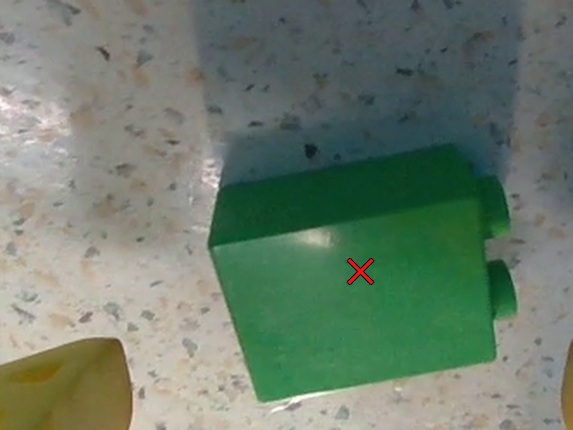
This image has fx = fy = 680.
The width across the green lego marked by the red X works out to 0.04 m.
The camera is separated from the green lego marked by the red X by 0.10 m.
